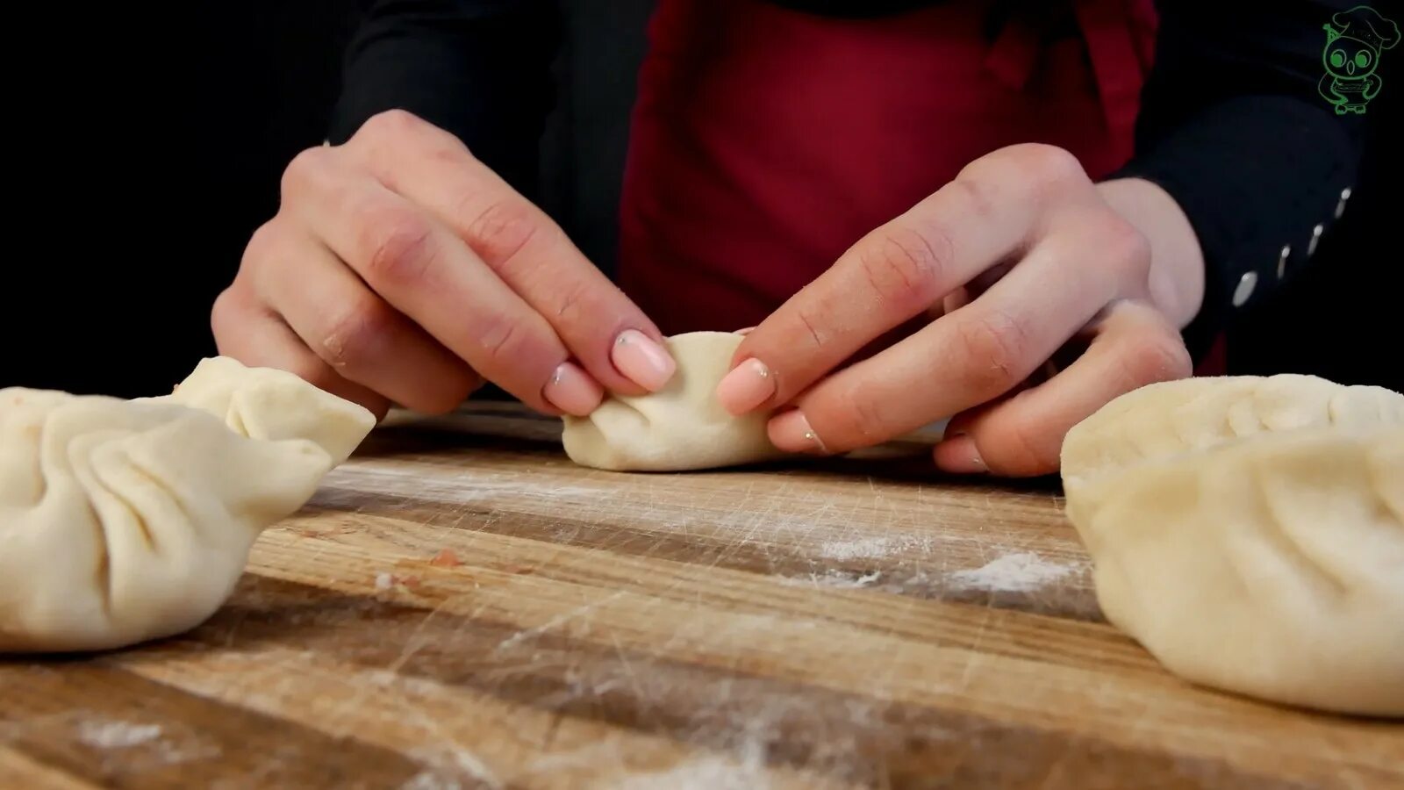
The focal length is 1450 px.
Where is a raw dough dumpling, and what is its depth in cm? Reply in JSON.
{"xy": [271, 405], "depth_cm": 32.0}
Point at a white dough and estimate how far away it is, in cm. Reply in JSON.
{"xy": [674, 420], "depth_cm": 37.9}
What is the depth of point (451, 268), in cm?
36.5
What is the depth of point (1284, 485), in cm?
24.2
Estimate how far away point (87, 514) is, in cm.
25.6
